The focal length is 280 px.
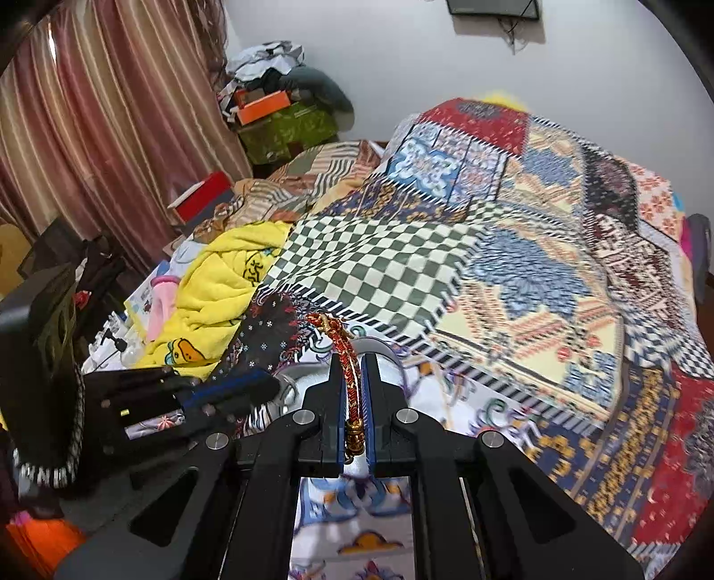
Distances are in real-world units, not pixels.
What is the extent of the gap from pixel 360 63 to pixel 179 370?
1598 millimetres

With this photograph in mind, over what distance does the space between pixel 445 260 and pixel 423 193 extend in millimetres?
248

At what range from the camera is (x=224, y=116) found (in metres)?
1.335

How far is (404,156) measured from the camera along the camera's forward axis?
464 mm

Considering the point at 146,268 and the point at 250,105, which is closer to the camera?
the point at 250,105

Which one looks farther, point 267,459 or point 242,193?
point 242,193

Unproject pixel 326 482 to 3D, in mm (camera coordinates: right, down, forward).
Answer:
(-15, 133, 163)

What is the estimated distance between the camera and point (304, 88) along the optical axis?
118.3cm

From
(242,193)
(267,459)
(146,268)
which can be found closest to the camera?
(267,459)

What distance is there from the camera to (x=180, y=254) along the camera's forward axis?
0.733m

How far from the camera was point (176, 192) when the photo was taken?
1.404 meters

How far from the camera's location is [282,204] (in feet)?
2.588

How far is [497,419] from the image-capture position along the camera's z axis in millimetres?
166

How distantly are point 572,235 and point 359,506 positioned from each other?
473mm

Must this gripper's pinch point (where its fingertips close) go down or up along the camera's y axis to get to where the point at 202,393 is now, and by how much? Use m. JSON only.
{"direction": "down", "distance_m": 0.019}

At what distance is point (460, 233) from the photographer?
10.43 inches

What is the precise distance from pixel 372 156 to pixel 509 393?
2.912ft

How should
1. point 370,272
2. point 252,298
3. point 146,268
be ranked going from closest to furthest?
1. point 370,272
2. point 252,298
3. point 146,268

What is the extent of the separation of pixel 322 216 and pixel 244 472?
0.369m

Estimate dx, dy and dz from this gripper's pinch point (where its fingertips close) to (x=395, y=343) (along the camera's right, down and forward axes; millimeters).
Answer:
(37, 3, 92)

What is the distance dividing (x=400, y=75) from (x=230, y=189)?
1.028 metres

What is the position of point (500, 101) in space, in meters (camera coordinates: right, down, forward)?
(0.706, -0.896, 0.894)

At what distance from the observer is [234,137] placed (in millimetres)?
1444

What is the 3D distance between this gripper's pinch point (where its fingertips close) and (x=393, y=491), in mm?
105

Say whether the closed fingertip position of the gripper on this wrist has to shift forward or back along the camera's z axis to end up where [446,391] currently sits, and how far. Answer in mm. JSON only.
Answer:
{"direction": "forward", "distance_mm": 62}

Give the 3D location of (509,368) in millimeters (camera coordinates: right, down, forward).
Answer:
(117, 54, 170)

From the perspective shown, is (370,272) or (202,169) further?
(202,169)
